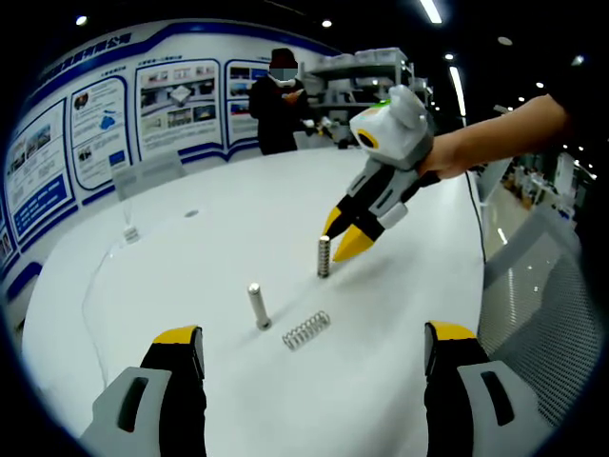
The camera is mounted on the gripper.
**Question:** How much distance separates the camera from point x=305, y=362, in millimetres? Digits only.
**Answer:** 162

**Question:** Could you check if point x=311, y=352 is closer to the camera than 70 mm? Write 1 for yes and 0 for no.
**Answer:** 0

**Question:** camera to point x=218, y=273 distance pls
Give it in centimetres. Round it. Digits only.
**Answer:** 27

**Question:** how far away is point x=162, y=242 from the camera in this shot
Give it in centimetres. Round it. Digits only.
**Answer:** 34

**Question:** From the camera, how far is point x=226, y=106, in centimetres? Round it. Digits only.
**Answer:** 179

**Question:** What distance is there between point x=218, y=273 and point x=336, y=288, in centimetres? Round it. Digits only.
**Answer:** 17

